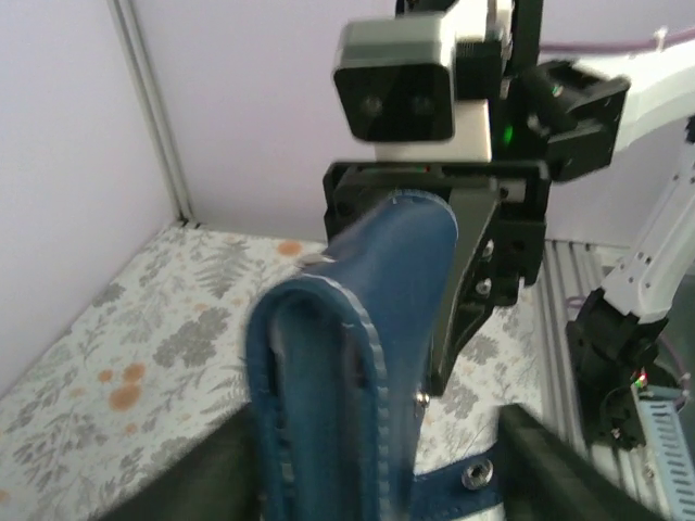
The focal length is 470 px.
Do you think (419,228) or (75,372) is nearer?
(419,228)

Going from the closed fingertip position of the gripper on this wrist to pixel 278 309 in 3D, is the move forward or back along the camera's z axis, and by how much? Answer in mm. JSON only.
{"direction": "back", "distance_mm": 27}

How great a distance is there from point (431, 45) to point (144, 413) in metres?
0.608

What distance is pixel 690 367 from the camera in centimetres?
62.0

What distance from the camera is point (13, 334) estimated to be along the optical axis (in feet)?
2.161

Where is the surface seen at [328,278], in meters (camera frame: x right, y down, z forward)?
(-0.003, 0.003, 0.070)

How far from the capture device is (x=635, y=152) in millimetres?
721

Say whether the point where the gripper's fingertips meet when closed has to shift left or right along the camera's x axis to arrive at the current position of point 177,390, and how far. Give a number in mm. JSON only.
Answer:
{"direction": "left", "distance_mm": 234}

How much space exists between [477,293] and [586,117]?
0.143m

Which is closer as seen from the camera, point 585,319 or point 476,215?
point 476,215

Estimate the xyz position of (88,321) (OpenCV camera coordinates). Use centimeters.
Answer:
(-40.2, 9.5, 75.2)

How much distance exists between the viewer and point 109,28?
2.445 ft

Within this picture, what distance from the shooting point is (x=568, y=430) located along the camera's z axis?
56.4 centimetres

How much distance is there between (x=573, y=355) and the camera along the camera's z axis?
639 mm

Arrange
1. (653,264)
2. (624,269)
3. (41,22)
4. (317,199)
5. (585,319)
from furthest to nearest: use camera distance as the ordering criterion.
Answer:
(317,199), (41,22), (585,319), (624,269), (653,264)

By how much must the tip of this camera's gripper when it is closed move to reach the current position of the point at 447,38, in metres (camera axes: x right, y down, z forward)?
(0.026, -0.107, 0.057)

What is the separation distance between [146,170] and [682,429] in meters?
0.926

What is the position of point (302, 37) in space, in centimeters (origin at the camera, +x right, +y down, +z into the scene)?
(-6.9, -34.7, 73.2)

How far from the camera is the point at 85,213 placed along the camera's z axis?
753 mm

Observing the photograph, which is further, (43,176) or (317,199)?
(317,199)

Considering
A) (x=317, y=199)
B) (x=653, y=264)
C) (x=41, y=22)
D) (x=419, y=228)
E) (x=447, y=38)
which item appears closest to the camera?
(x=419, y=228)

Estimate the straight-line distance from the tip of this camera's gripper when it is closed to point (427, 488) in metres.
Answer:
0.044

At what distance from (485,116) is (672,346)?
655mm

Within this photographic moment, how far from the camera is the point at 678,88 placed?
0.301m

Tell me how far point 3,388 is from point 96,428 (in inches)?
6.30

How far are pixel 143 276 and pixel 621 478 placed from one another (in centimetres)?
76.6

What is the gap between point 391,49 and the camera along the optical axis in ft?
0.510
